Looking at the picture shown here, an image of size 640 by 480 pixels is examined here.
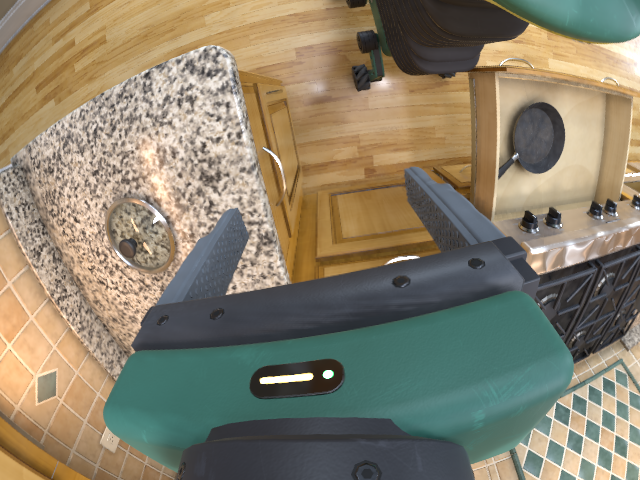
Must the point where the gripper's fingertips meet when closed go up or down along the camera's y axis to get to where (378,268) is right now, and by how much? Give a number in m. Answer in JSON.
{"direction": "down", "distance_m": 0.031}

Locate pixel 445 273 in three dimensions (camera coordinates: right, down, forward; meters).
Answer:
(0.031, 0.008, 0.066)

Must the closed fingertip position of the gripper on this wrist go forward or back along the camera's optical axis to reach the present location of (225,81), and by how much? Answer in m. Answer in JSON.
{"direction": "forward", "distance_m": 0.192}

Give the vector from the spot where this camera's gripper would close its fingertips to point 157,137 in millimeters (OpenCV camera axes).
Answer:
(-282, -153, 230)

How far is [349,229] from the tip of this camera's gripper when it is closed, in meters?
0.773

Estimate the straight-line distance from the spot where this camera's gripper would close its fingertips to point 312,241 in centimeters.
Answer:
77.6

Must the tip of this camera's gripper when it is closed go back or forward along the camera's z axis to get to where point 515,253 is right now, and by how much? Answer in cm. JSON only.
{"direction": "back", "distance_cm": 10.8}

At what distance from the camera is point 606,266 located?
525 mm

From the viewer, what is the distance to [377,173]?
1.381m

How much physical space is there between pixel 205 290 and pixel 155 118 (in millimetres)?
423

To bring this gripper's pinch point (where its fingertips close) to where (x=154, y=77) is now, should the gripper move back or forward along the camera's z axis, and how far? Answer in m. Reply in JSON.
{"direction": "forward", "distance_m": 0.178}

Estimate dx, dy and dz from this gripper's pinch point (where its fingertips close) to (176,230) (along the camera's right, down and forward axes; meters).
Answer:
(-0.280, 0.005, 0.321)

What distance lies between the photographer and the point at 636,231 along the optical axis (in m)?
0.497

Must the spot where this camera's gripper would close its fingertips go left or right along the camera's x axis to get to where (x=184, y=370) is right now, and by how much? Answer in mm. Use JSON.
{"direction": "left", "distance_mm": 34}

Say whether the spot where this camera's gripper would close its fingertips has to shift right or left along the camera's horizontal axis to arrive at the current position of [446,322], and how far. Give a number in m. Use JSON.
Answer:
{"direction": "right", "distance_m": 0.024}

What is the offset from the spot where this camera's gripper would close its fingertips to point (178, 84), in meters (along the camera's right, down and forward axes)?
(-0.230, -0.227, 0.188)

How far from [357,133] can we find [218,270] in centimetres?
127.5

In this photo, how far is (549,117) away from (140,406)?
4.223ft

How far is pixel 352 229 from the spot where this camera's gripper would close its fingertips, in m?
0.771

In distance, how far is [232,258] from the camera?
161 millimetres
